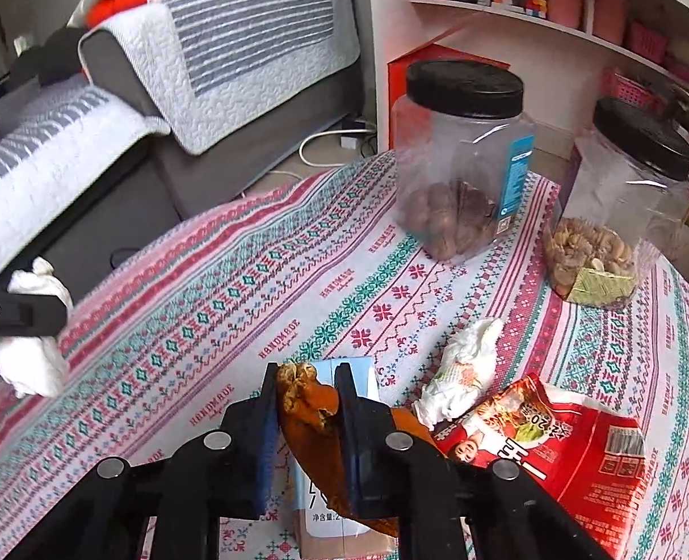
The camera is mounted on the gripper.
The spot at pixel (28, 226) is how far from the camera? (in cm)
~33.6cm
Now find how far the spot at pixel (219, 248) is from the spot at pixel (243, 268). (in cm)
~4.5cm
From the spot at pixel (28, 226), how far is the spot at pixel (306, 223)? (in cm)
~40.1cm
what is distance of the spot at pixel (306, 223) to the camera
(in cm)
~37.5cm
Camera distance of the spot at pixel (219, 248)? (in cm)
~34.2cm
